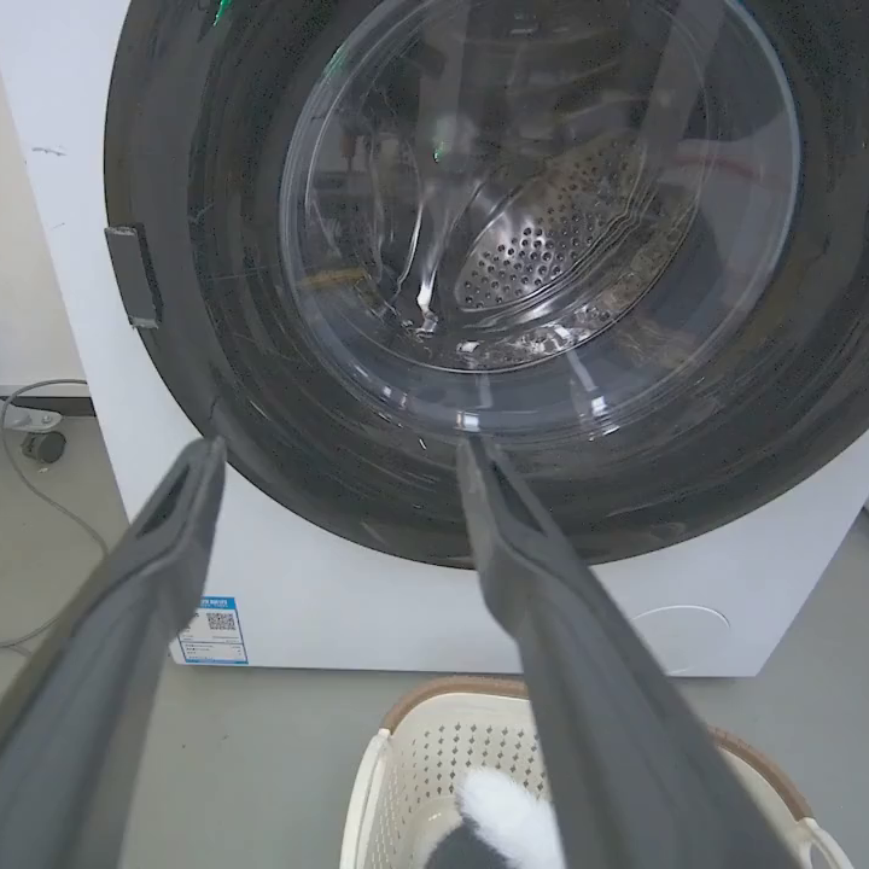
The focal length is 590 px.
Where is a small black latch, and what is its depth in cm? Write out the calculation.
Position in the image: (126, 237)
Edge pixels: (122, 226), (148, 327)
Size in pixels = √((148 - 122)² + (327 - 226)²) = 104 px
Real size ≈ 6.0 cm
Distance from the camera = focal length × real size / size in pixels = 590 × 6.0 / 104 = 34.0 cm
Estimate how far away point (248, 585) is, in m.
0.538
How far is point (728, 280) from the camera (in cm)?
37.9
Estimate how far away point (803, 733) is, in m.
0.559
